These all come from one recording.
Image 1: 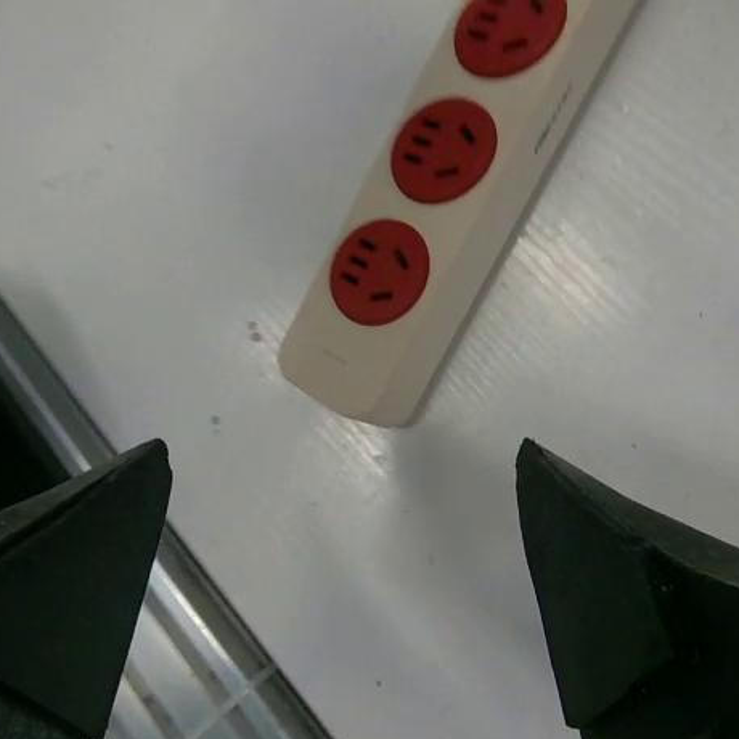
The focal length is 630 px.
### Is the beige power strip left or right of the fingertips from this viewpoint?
right

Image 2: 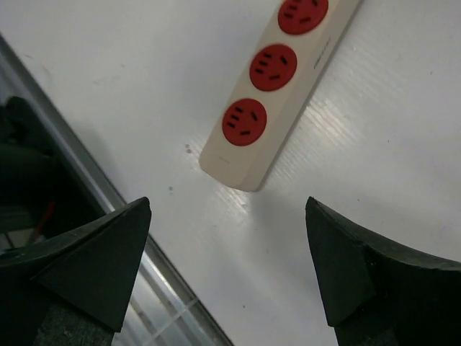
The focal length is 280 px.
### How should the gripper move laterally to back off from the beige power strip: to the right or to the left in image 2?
left

